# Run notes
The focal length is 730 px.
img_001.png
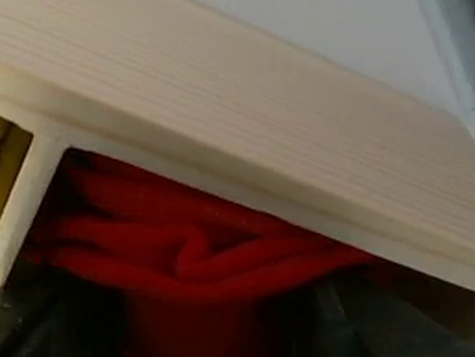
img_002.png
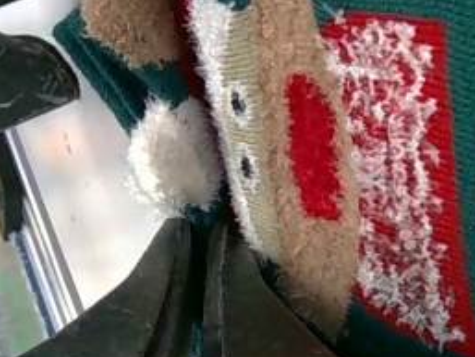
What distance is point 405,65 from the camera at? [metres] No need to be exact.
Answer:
0.08 metres
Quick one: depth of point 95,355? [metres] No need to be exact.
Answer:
0.08 metres
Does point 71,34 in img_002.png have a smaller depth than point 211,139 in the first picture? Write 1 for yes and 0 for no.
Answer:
0
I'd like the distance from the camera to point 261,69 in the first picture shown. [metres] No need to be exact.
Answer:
0.12 metres
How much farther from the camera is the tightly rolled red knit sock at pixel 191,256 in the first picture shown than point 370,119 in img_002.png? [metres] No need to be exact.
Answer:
0.02 metres
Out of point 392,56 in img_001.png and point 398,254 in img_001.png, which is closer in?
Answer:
point 398,254 in img_001.png
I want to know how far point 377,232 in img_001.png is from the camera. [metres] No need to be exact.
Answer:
0.10 metres
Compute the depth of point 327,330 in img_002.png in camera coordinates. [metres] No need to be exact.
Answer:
0.11 metres
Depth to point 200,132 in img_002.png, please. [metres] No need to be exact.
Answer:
0.13 metres
